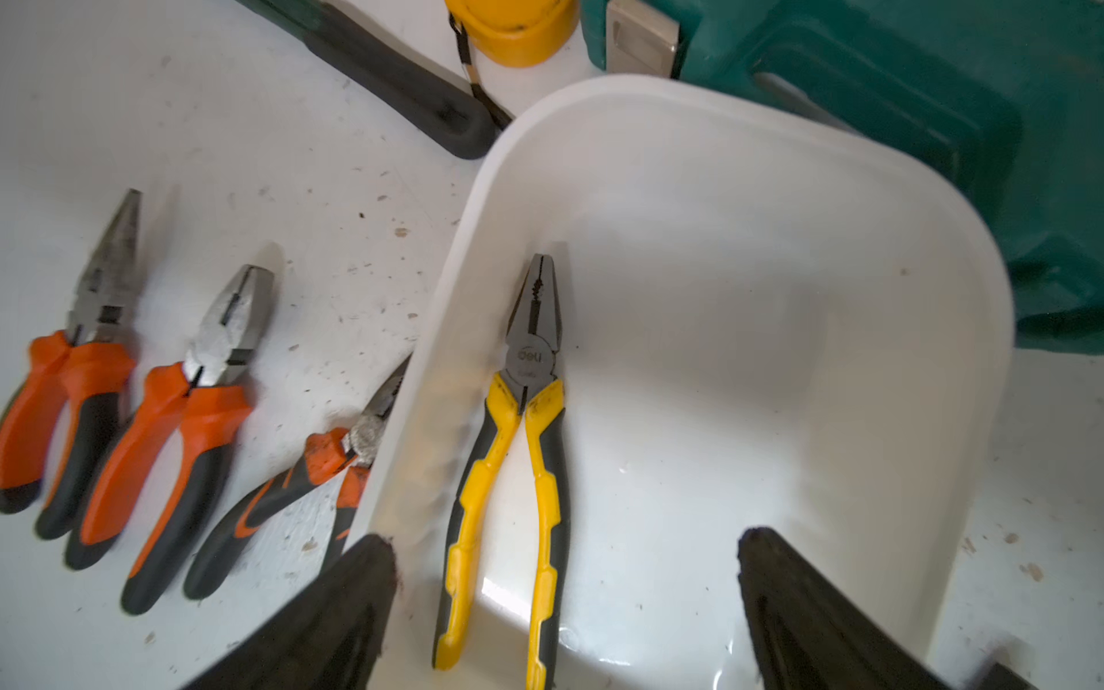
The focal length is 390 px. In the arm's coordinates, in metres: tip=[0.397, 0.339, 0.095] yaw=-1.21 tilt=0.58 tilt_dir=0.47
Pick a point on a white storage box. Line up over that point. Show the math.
White storage box: at (788, 303)
Spot straight below the gripper: (571, 484)
Error right in the picture ≈ 0.098 m
Error up in the picture ≈ 0.075 m
Picture right, in the arm's axes = (cos(yaw), sin(yaw)) = (cos(-1.21), sin(-1.21)) = (0.353, -0.936)
Picture up, in the arm's axes = (-sin(yaw), cos(yaw)) = (0.936, 0.353)
Move = error right × picture right + error up × picture up = 0.098 × (0.353, -0.936) + 0.075 × (0.936, 0.353) = (0.105, -0.065) m
Target = tip + move = (0.397, 0.339) + (0.105, -0.065) = (0.502, 0.274) m
Length of the move = √(0.105² + (-0.065)²) = 0.123 m
Lined up before moving (within 0.02 m)? 0.123 ≥ 0.02, so no
